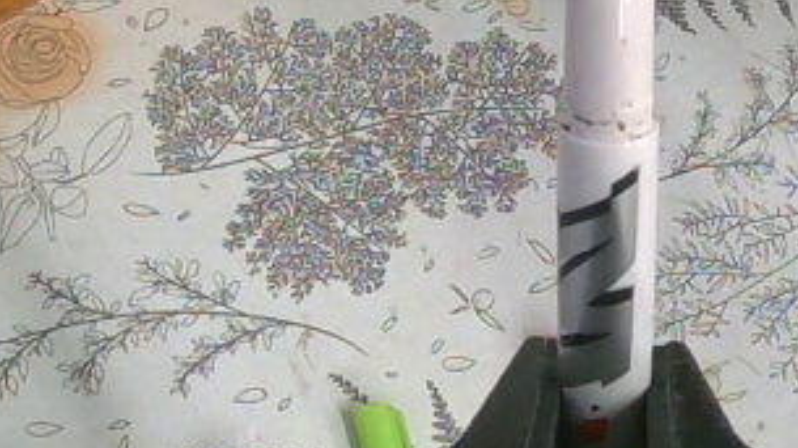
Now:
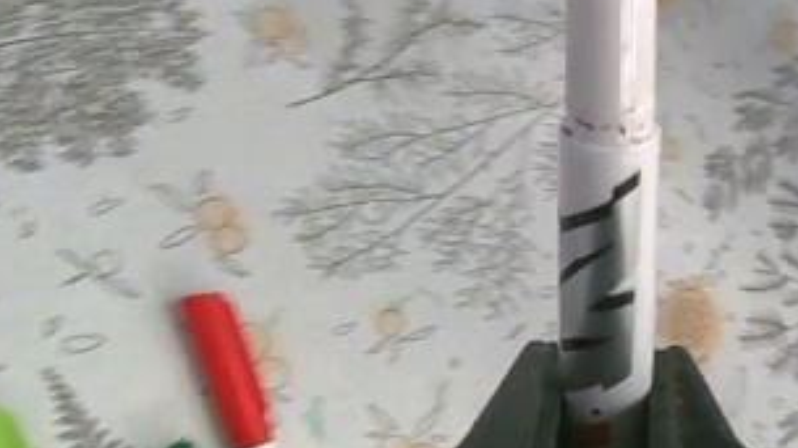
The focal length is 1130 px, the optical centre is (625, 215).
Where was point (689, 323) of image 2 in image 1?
out of view
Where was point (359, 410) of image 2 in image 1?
out of view
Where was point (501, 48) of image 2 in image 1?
out of view
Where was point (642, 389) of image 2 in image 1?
on the gripper
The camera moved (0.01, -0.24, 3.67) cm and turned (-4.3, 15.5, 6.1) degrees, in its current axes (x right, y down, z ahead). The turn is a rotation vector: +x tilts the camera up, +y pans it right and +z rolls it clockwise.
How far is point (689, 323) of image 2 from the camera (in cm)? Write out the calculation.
In image 1: out of view, so can't triangulate
Depth ≈ 39.8 cm
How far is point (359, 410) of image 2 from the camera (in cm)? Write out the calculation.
In image 1: out of view, so can't triangulate
Depth ≈ 31.6 cm
